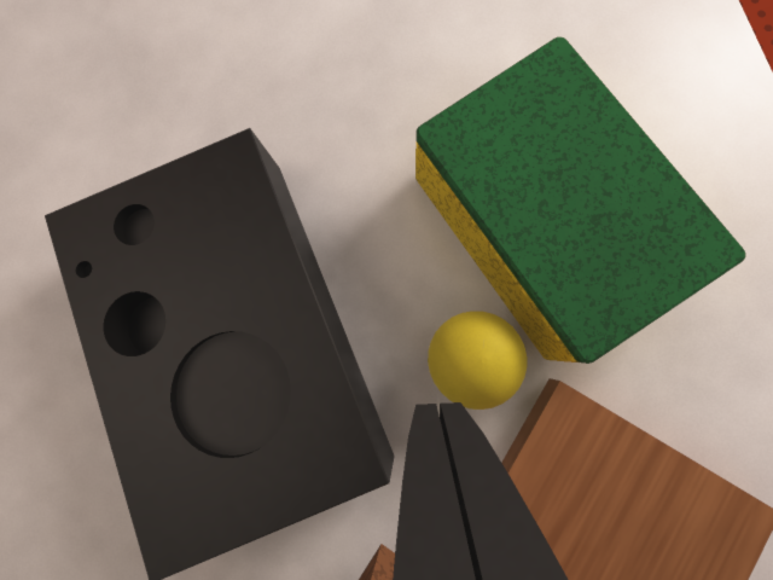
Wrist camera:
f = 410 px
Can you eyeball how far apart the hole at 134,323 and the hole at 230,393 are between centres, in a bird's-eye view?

1.7 inches

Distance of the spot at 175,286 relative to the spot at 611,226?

5.8 inches

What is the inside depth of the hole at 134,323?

0.5 inches

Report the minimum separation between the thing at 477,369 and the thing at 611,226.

0.3 inches

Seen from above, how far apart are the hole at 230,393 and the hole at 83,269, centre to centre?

2.8 inches

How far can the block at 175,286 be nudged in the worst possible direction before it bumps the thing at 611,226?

2.1 inches

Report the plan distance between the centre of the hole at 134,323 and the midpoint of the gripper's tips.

4.2 inches

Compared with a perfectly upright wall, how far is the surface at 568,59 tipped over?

90 degrees

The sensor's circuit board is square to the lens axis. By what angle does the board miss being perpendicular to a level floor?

81 degrees

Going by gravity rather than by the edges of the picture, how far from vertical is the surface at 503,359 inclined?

69 degrees

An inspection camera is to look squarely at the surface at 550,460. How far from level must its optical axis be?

90 degrees

